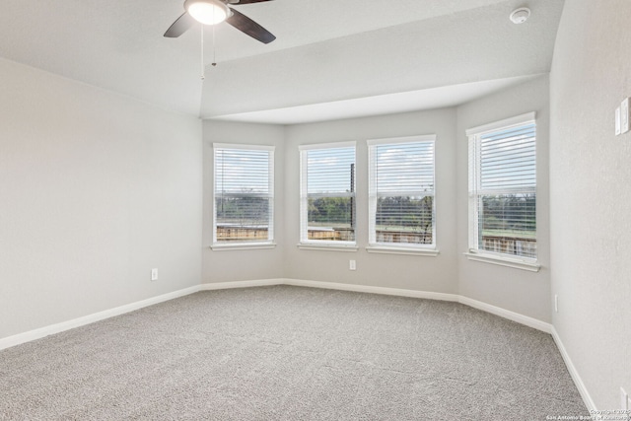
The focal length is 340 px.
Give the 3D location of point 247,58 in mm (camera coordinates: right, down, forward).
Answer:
(-702, -1579, 3508)

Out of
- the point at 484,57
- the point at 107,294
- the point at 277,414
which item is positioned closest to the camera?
the point at 277,414

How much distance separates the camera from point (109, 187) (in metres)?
3.73

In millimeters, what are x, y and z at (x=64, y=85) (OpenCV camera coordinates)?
(-2470, -1233, 3320)

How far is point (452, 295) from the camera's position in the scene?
14.0 feet

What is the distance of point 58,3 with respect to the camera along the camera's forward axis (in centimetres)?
248

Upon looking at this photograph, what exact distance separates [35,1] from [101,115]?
1.33 meters

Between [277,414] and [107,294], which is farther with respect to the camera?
[107,294]

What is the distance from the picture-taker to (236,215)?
5000mm

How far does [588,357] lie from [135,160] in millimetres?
4498

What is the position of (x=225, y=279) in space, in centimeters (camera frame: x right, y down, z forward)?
(-132, 101, 492)

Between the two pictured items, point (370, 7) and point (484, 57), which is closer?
point (370, 7)

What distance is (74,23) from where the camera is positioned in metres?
2.70

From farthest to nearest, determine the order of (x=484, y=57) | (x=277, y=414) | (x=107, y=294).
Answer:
(x=107, y=294)
(x=484, y=57)
(x=277, y=414)

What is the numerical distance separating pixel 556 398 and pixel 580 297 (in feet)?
2.13

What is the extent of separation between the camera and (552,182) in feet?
9.91

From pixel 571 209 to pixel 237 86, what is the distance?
3.49 m

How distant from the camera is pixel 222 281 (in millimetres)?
4906

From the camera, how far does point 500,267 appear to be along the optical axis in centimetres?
369

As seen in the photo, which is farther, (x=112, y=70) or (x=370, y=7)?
(x=112, y=70)

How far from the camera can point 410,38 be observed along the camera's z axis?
3012mm

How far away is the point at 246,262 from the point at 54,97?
2.97 metres

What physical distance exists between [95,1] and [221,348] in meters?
2.87
